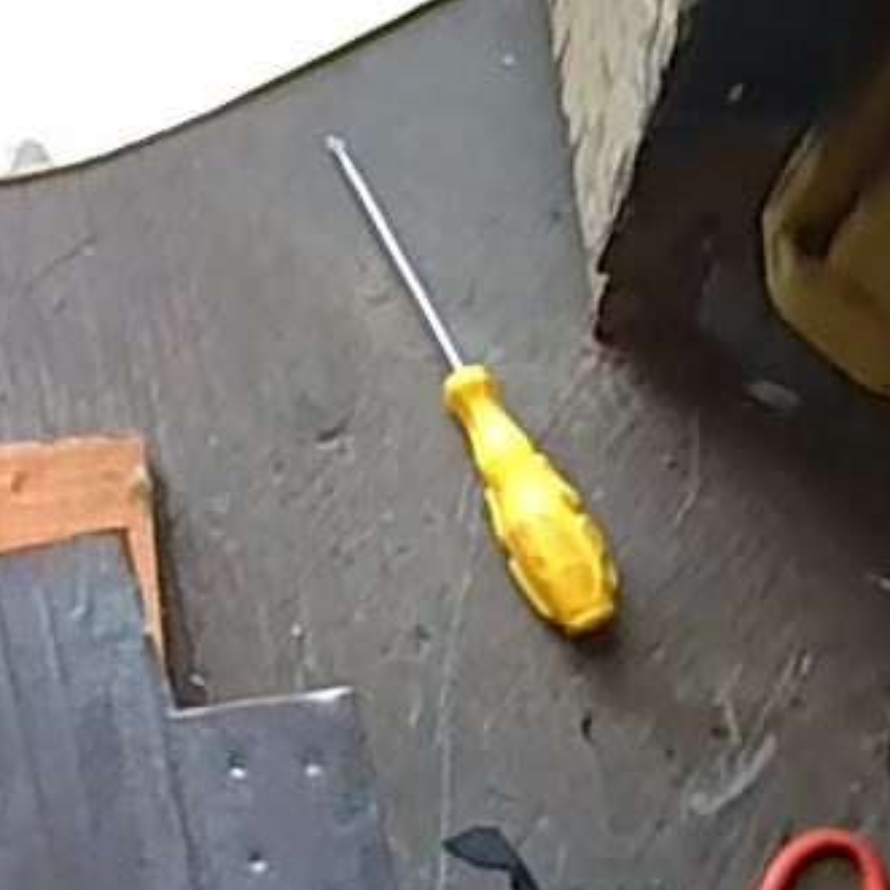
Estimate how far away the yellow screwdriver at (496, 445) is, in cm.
61.8
